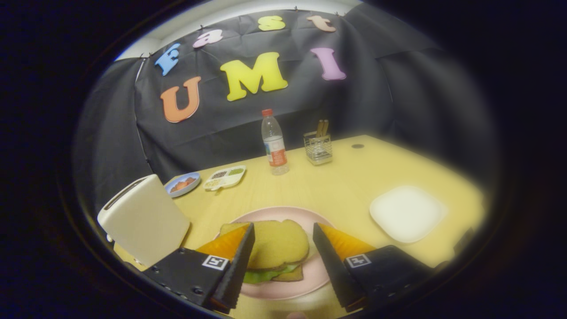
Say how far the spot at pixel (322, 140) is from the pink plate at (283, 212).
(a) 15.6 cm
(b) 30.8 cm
(b)
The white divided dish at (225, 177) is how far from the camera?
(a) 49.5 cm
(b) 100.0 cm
(a)
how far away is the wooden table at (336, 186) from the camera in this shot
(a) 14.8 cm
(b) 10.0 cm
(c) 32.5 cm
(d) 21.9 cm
(c)
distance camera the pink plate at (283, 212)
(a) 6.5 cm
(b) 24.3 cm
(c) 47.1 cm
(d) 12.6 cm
(b)
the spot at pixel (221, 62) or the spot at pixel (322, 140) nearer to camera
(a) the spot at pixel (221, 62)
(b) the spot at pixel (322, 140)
(b)
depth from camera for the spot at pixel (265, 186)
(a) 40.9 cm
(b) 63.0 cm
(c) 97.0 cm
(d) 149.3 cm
(a)
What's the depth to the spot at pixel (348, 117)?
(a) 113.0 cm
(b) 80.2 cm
(b)
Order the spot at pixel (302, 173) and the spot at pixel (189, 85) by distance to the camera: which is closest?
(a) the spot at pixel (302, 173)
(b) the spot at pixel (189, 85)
(a)
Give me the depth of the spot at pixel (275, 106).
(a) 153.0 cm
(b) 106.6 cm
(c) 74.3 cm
(c)
